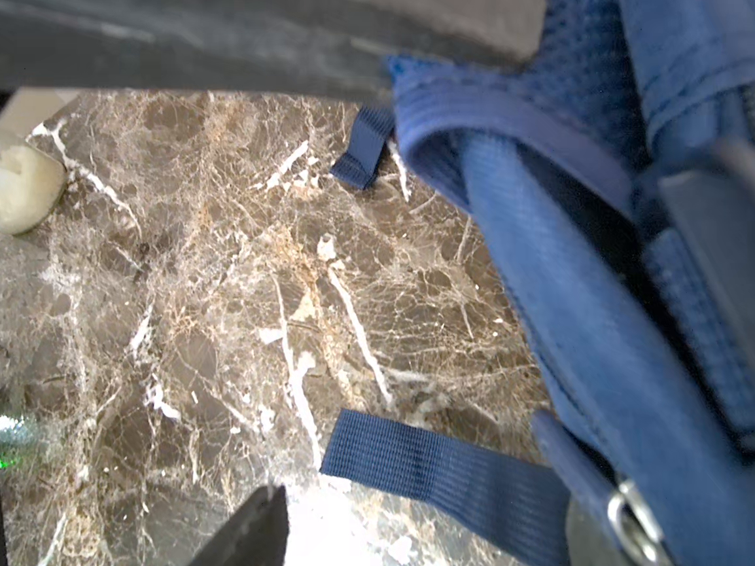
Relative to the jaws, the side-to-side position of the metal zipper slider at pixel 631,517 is 0.033 meters to the right.
